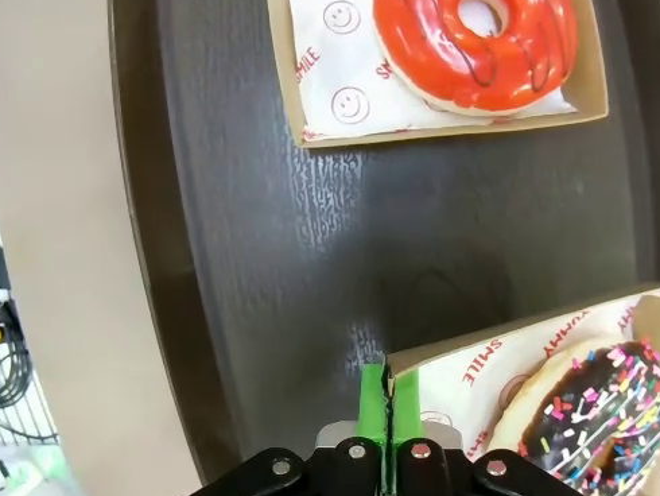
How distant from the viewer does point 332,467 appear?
0.101 meters

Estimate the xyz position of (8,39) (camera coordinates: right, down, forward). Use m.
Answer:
(-0.361, -0.231, 0.423)

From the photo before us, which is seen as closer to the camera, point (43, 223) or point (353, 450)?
point (353, 450)

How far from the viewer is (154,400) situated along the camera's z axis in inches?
18.69

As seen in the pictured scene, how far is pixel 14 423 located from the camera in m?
0.630

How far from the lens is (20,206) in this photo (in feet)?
1.468

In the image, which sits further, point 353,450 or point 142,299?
point 142,299

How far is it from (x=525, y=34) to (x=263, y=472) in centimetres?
19.2

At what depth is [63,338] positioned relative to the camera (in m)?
0.466

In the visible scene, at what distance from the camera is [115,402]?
0.475m

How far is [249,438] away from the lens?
263 mm

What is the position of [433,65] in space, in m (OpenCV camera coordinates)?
(0.042, -0.076, 0.189)

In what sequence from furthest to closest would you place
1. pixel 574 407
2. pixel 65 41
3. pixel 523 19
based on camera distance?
pixel 65 41 > pixel 523 19 > pixel 574 407

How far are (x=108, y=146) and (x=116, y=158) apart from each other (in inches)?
0.60

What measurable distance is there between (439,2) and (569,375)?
0.155 meters

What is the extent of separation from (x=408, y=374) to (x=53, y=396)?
0.496 meters

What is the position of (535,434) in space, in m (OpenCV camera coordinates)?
(0.069, 0.064, 0.147)

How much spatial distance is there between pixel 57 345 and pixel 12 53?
1.062ft

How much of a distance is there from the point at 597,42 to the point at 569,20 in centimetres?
2.1

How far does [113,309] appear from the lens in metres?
0.462

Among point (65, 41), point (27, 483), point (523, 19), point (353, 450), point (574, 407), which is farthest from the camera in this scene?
point (27, 483)

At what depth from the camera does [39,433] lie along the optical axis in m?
0.635

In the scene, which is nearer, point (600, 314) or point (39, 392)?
point (600, 314)
